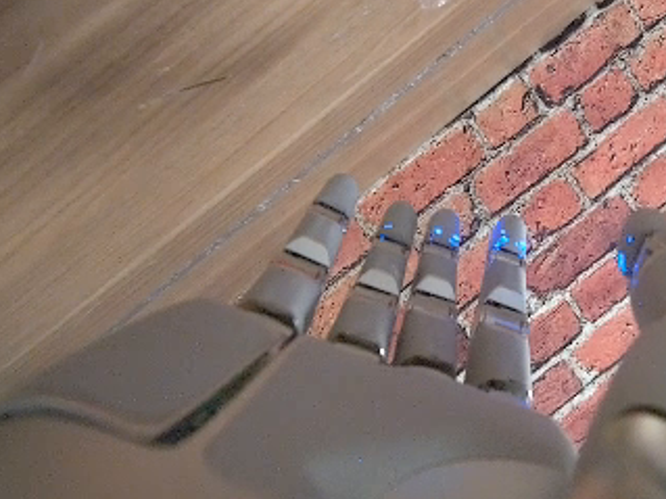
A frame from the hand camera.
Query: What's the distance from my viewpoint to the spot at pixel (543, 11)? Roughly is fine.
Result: 46 cm
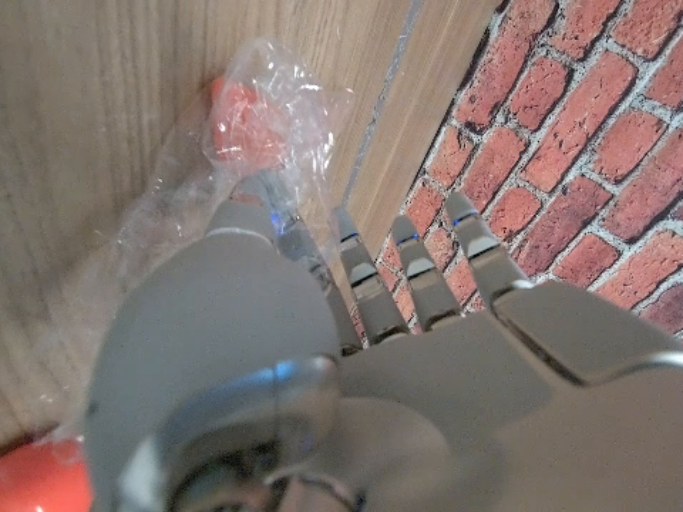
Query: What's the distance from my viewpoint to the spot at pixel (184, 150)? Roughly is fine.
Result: 16 cm
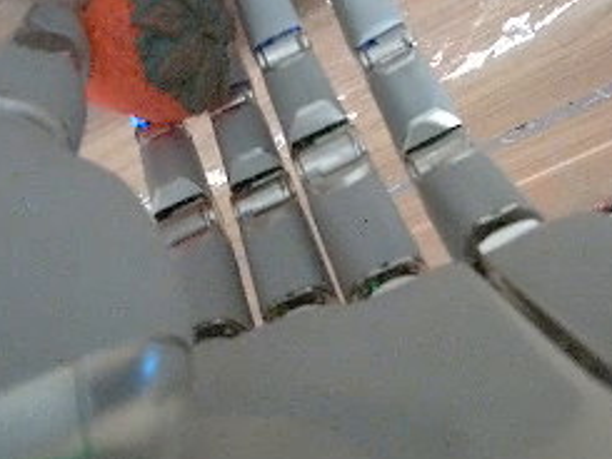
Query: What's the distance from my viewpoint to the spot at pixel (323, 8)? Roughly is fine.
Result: 18 cm
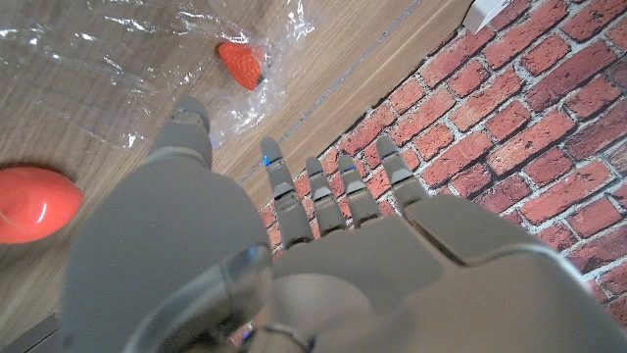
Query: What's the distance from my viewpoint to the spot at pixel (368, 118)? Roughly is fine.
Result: 65 cm
